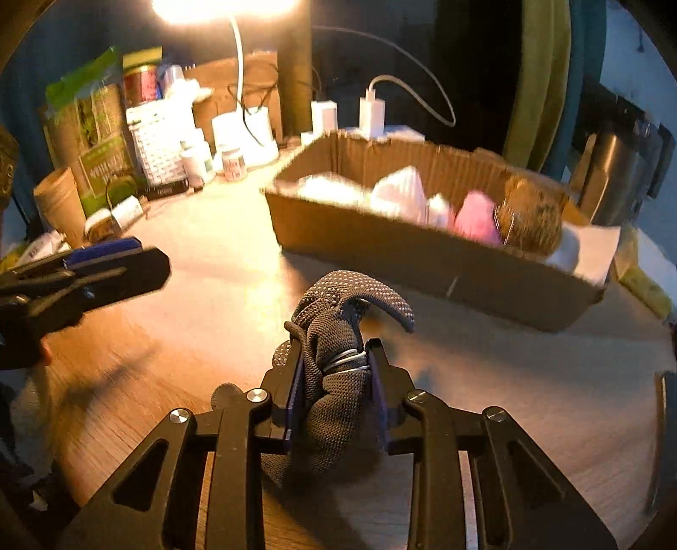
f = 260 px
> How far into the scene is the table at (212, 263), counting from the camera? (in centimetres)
approximately 21.8 cm
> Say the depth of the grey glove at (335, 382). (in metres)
approximately 0.096 m
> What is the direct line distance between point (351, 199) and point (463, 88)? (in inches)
approximately 31.3 in
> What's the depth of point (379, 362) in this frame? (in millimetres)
approximately 97 mm
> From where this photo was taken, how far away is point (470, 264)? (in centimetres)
approximately 14.6 cm
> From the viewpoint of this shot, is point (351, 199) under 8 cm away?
no
